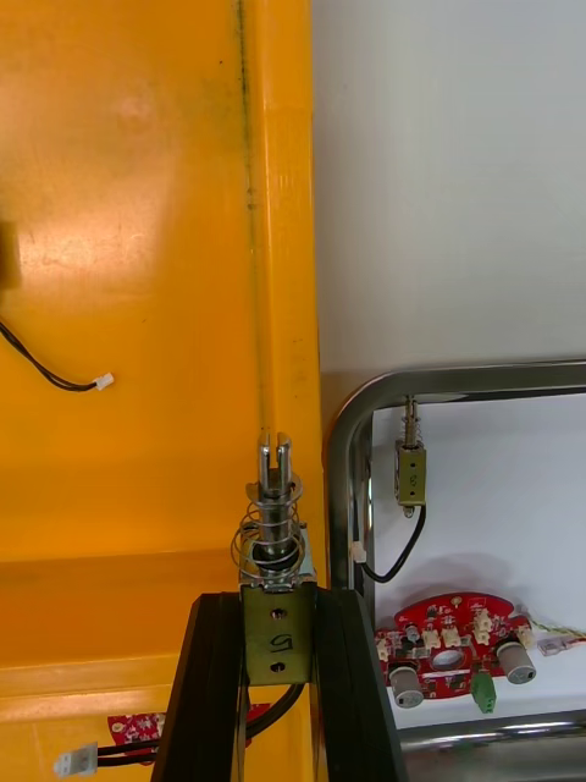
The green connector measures 13 millimeters across.
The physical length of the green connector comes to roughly 22 millimeters.
